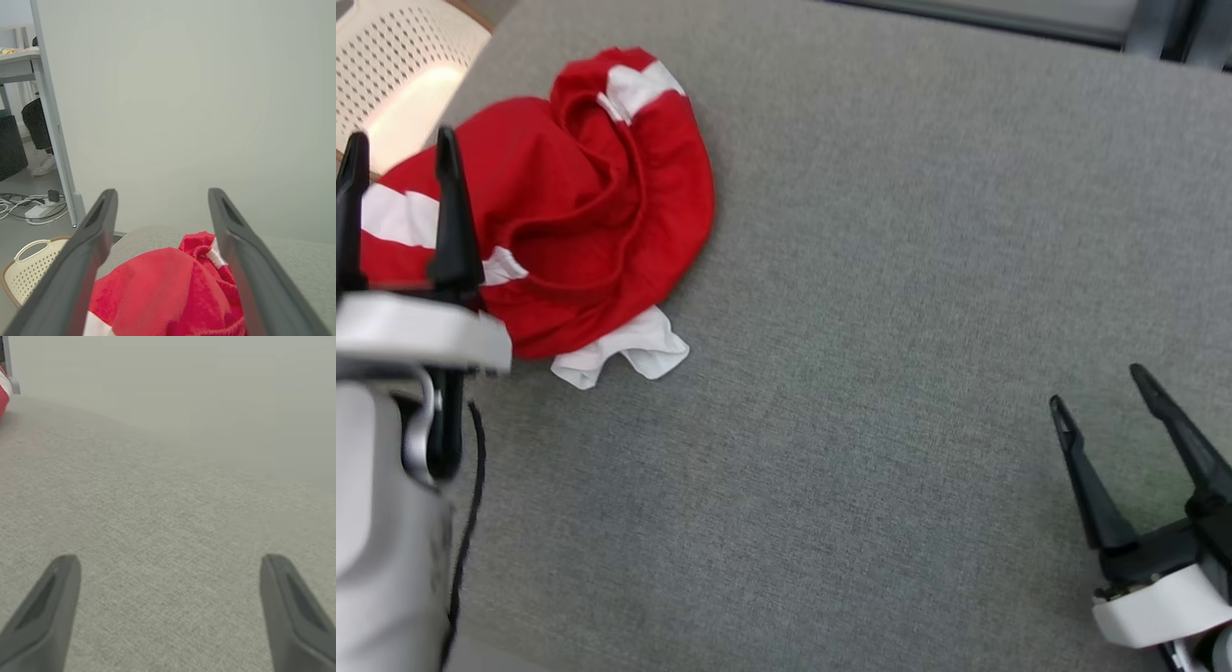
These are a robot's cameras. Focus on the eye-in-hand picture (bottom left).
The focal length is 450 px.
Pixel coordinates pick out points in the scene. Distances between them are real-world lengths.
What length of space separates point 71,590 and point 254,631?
0.109 m

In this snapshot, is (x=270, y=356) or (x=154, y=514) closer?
(x=154, y=514)

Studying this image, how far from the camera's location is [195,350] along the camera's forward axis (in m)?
0.770

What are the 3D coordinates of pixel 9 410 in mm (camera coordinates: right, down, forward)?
(-168, -98, 475)

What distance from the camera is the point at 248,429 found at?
0.756 meters

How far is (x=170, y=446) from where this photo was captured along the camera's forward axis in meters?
0.410

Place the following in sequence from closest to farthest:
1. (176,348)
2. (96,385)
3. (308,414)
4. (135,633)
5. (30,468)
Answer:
(135,633) < (30,468) < (308,414) < (176,348) < (96,385)

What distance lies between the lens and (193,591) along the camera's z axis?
0.205 meters

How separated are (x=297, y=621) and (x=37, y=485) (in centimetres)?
24.5

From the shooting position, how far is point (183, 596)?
0.664 feet

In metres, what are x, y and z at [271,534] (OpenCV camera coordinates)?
(0.060, 0.018, 0.263)

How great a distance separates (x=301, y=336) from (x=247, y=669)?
1.950ft

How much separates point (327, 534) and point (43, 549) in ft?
0.545

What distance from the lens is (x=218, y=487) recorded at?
0.322m

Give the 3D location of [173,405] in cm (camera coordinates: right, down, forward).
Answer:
(0.9, -18.3, 84.1)

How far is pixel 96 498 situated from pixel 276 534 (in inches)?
4.48

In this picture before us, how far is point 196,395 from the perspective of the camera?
798mm

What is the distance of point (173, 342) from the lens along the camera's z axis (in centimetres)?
79.6

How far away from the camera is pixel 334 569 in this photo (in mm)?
232

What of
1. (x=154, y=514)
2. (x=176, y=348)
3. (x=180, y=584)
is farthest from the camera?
(x=176, y=348)

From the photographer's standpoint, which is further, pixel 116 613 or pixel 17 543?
pixel 17 543

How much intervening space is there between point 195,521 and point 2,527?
111mm
